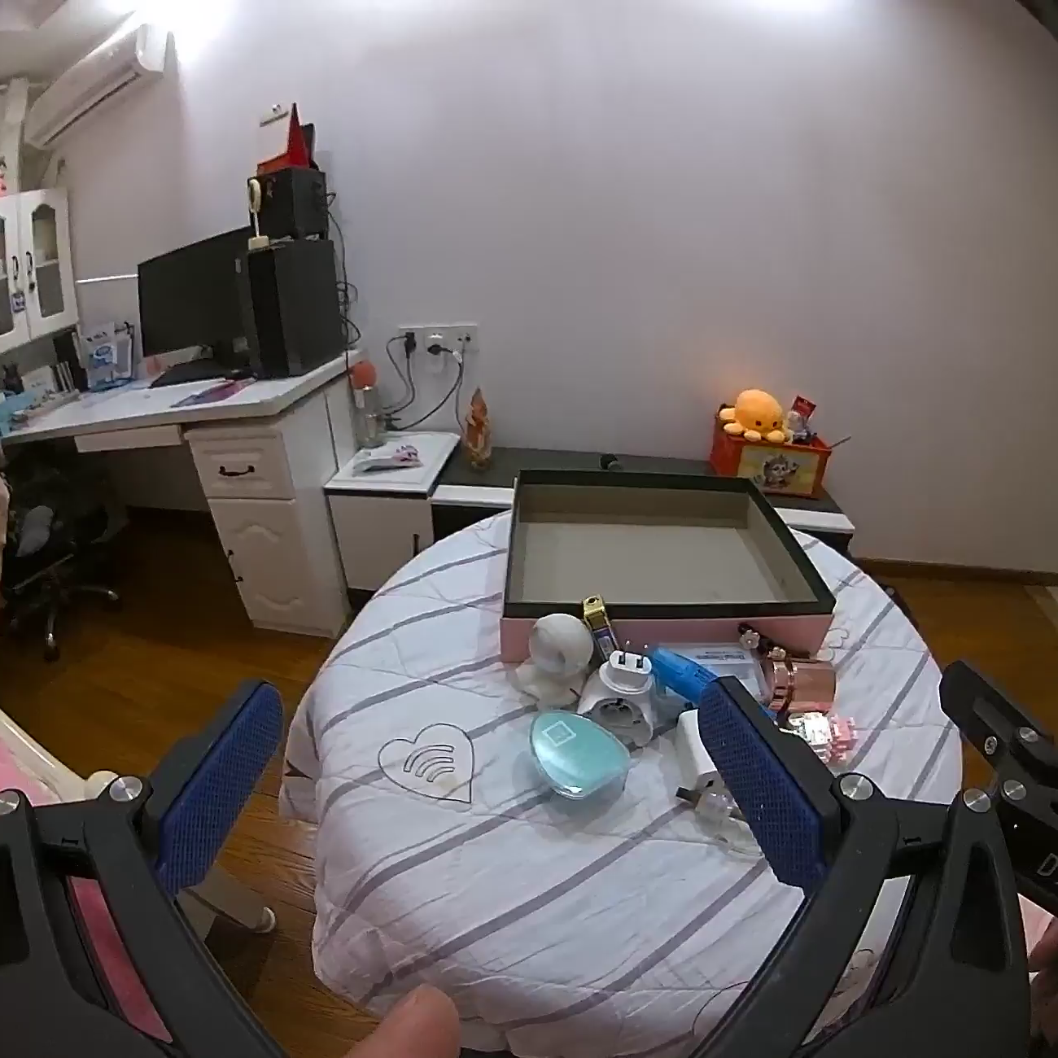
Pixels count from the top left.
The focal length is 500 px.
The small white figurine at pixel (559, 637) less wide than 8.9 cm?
Yes.

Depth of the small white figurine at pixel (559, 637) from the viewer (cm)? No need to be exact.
33

